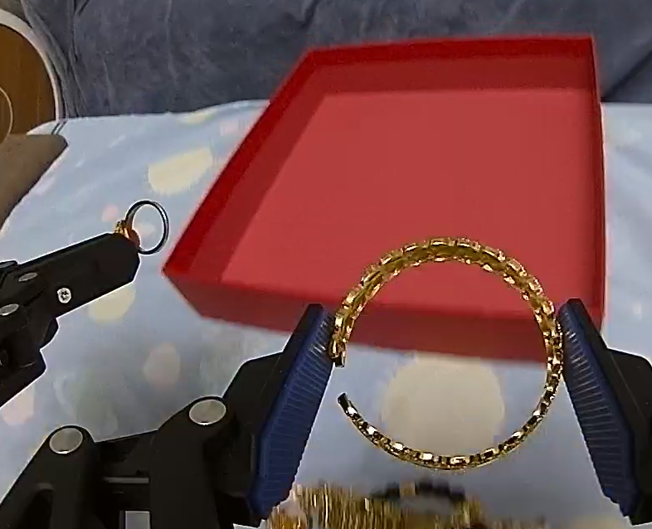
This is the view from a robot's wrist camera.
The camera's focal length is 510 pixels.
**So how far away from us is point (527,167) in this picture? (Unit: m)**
0.32 m

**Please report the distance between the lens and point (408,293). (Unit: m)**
0.29 m

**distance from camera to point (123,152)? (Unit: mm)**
490 mm

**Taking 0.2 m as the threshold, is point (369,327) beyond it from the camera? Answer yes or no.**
yes

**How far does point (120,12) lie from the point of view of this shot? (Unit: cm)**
98 cm

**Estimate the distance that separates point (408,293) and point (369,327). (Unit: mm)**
44 mm

